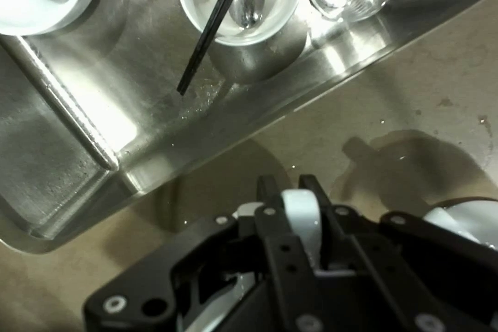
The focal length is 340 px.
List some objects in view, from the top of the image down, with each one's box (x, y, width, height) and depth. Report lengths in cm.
1. black chopstick: [177, 0, 55, 96]; 29.7 cm
2. white bowl: [180, 0, 119, 46]; 34.0 cm

